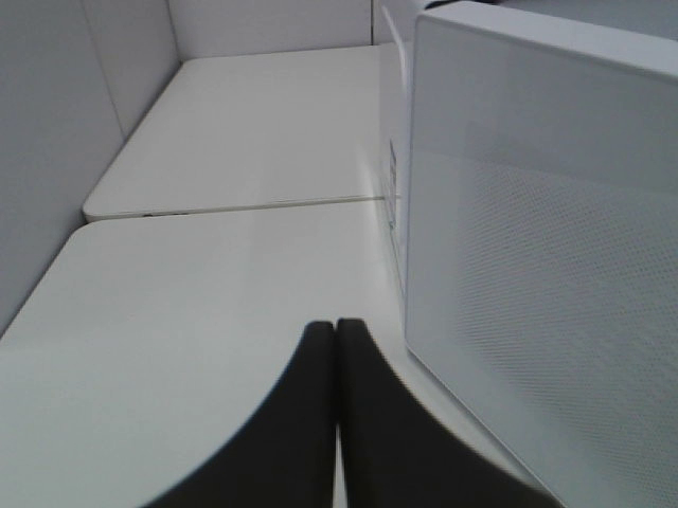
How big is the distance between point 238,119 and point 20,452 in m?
0.525

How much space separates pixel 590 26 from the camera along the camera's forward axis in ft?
0.661

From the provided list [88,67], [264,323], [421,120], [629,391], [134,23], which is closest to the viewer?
[629,391]

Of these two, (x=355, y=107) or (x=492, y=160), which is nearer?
(x=492, y=160)

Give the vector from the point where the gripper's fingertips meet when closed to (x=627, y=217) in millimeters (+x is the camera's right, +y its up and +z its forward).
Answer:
(105, 37, 69)

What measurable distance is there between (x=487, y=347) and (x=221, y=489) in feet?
0.829

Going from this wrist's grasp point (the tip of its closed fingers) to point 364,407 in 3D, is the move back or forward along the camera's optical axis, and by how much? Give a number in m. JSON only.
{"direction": "back", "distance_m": 0.039}

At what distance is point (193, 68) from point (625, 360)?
919 millimetres

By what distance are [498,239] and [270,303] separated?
0.800ft

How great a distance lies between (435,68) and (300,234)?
30.2 cm

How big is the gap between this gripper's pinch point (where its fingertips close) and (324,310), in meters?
0.318

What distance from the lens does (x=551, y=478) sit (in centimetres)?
28.8

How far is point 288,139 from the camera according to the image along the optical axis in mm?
704

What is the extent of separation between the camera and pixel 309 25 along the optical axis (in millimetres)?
984

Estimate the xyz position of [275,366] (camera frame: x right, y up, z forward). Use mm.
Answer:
(-46, -102, 392)

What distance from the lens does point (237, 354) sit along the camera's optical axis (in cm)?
40.5

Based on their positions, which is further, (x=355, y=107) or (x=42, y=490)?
(x=355, y=107)

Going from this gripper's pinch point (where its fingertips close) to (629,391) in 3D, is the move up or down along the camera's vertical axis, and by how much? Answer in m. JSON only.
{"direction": "down", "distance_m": 0.034}

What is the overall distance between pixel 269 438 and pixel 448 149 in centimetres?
21.2

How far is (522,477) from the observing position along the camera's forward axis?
1.016 ft

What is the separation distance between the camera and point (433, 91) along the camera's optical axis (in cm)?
25.7

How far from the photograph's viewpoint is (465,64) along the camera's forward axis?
23.3 cm

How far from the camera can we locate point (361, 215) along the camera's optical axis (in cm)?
54.7

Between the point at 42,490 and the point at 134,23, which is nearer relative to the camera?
the point at 42,490

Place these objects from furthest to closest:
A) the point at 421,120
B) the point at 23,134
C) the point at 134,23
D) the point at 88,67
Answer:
the point at 134,23 → the point at 88,67 → the point at 23,134 → the point at 421,120

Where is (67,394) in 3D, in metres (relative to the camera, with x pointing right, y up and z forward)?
(-0.197, -0.119, 0.386)

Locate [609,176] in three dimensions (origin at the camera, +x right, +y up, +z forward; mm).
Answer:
(99, 20, 191)
